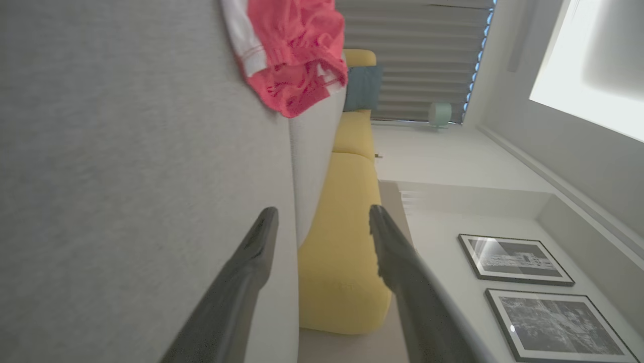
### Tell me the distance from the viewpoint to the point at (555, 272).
5.1 ft

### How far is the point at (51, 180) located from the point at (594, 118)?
9.8 ft

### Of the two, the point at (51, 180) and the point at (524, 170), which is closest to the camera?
the point at (51, 180)

